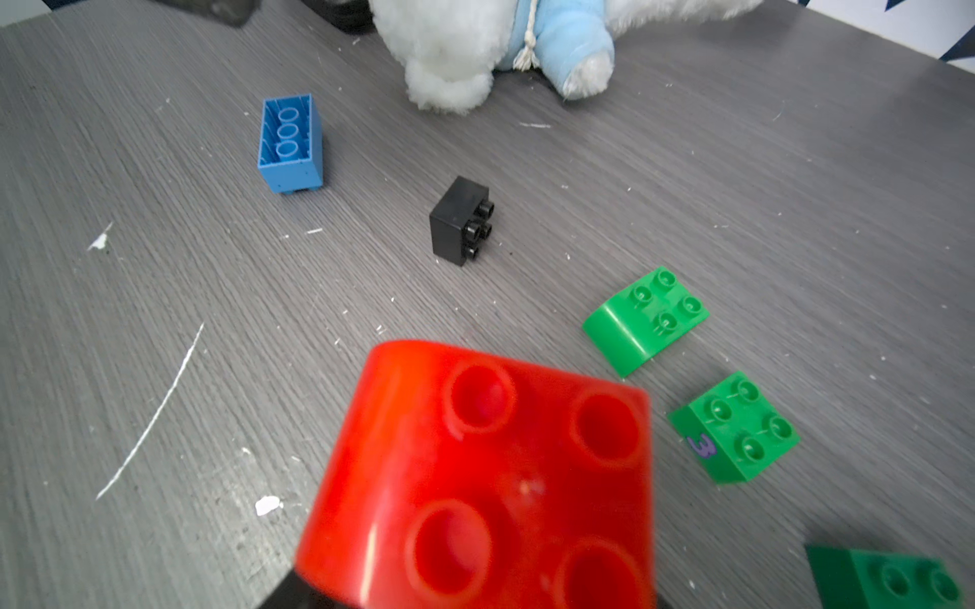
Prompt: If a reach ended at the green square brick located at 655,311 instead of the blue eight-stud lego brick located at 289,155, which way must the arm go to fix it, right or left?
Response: left

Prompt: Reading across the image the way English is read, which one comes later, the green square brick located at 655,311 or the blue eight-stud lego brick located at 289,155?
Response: the green square brick

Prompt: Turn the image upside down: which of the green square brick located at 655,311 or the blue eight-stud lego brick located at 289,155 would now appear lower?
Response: the blue eight-stud lego brick

